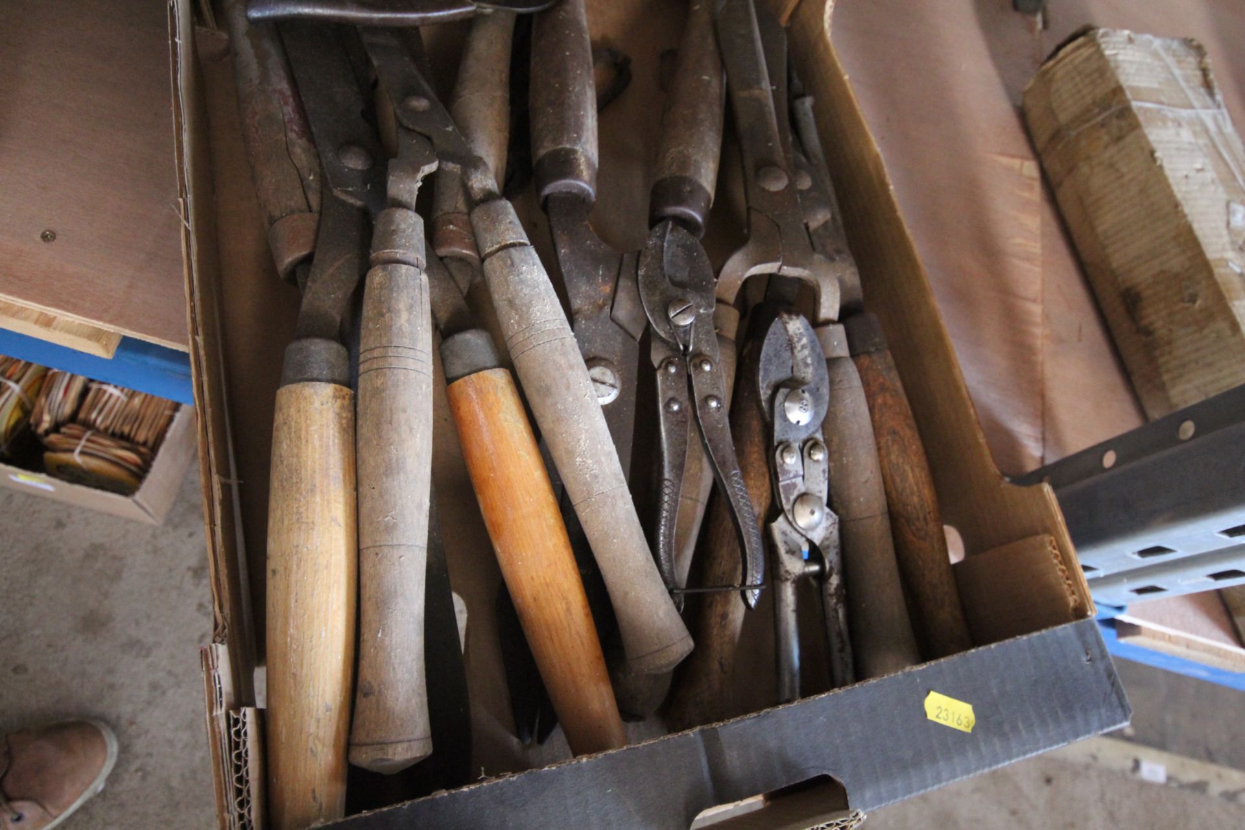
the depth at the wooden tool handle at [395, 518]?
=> 41.0 centimeters.
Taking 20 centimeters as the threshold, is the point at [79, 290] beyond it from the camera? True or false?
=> True.
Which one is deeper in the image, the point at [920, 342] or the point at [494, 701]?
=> The point at [920, 342].
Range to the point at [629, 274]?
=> 51.2 centimeters.
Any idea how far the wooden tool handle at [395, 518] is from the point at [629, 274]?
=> 17.5 centimeters.
